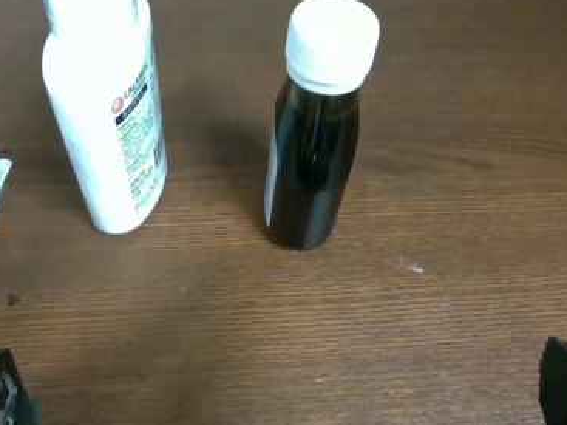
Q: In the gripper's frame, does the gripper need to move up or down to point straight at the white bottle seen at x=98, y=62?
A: up
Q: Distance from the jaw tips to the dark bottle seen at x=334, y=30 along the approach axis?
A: 3.9in
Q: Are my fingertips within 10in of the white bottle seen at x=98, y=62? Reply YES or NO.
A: YES
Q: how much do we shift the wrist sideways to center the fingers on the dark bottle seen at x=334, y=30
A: right by 0.9in
